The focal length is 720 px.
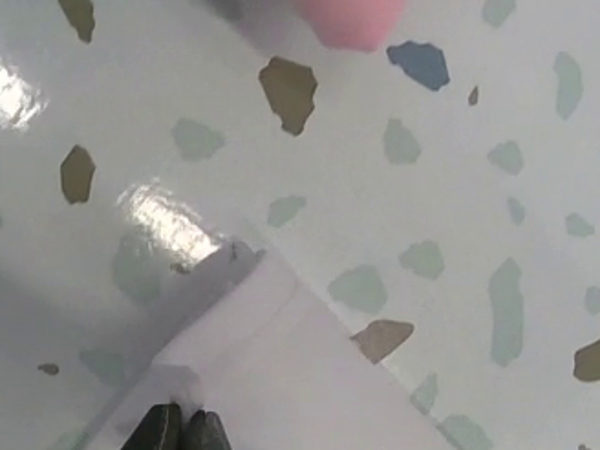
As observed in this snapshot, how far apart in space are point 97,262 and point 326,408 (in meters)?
0.078

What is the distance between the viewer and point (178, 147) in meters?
0.180

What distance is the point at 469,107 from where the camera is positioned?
0.685 feet

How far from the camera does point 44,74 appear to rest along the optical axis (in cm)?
16.8

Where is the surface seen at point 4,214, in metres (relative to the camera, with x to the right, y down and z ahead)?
(-0.071, -0.003, 0.166)

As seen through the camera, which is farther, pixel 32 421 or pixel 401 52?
pixel 401 52

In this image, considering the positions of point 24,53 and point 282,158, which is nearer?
point 24,53

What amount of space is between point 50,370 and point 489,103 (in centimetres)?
14.0

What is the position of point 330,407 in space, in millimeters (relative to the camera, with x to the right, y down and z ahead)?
(9, 52, 203)

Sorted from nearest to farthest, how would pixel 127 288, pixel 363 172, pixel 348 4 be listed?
1. pixel 348 4
2. pixel 127 288
3. pixel 363 172

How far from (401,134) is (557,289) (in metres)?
0.071

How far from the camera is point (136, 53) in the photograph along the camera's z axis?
17.5 cm

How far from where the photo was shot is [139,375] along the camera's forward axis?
180mm

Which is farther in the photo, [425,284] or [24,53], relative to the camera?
[425,284]

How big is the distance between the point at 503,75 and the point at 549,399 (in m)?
0.099

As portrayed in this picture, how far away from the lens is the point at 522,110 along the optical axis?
0.215 m

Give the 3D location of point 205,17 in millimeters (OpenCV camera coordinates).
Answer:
(-24, -51, 181)

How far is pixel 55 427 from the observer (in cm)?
17.3

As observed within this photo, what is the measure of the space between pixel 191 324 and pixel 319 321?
0.119 feet

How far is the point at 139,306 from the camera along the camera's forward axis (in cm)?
17.9

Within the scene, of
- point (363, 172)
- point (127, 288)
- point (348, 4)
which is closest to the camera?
point (348, 4)

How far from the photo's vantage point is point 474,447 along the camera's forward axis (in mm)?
218

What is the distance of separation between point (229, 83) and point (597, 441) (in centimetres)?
16.4
